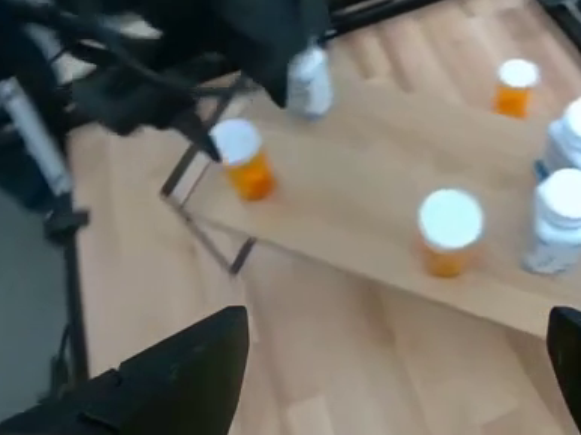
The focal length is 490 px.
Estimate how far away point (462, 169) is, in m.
0.438
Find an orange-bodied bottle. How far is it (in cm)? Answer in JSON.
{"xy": [235, 134], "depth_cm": 40.1}
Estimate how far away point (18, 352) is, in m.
1.481
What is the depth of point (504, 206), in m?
0.416
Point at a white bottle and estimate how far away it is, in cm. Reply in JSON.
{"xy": [569, 193], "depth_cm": 32.8}
